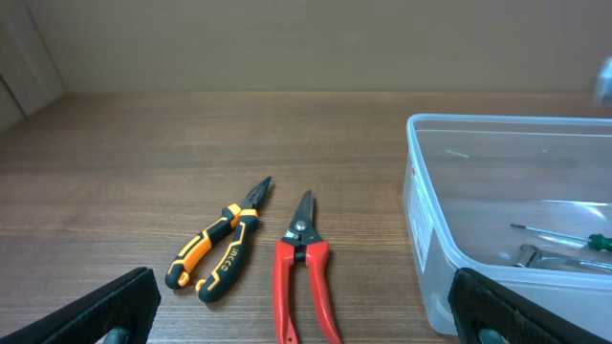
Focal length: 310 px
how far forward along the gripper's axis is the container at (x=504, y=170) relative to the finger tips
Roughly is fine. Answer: roughly 0.22 m
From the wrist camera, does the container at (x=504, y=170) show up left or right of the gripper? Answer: right
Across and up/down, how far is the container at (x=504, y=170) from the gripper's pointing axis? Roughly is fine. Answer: right by 0.21 m and down by 0.07 m
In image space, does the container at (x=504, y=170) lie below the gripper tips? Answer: no
